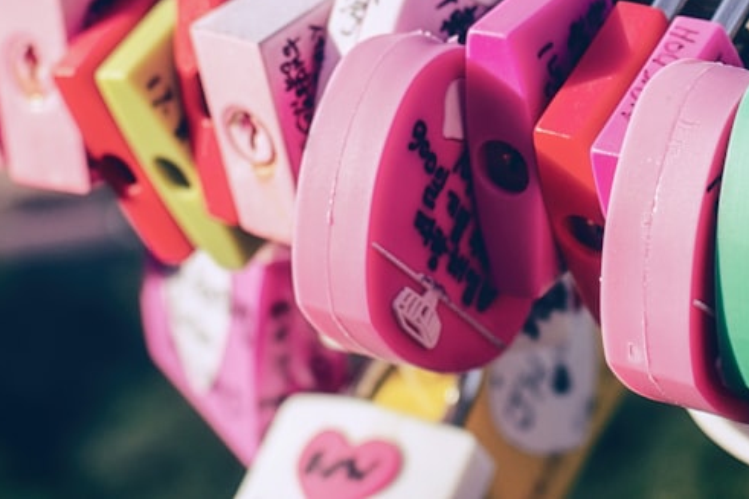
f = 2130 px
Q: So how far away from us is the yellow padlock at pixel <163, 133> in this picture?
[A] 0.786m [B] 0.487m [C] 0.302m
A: C
